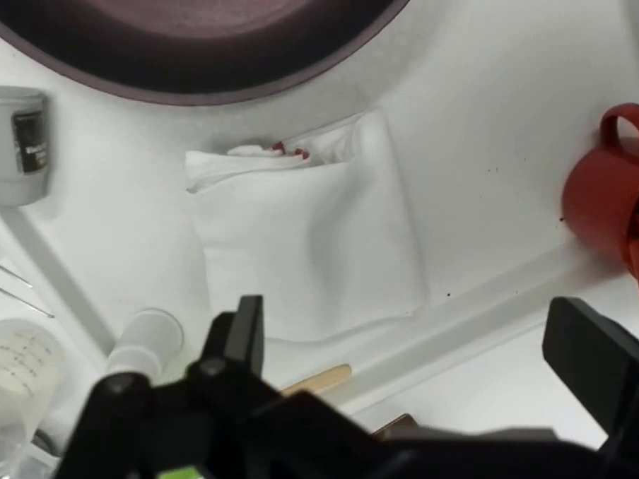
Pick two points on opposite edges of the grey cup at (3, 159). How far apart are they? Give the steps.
Physical size ≈ 7.4 cm
Edge pixels: (3, 85), (3, 205)
Apparent size = 205 - 85 = 120 px
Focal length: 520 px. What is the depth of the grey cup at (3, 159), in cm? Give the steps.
Distance from the camera = focal length × physical size / apparent size = 520 × 7.4 / 120 = 32.1 cm
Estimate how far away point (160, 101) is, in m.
0.303
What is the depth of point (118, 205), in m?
0.365
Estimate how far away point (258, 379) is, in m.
0.114
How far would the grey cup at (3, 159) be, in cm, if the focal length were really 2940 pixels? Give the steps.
Distance from the camera = focal length × physical size / apparent size = 2940 × 7.4 / 120 = 181.3 cm
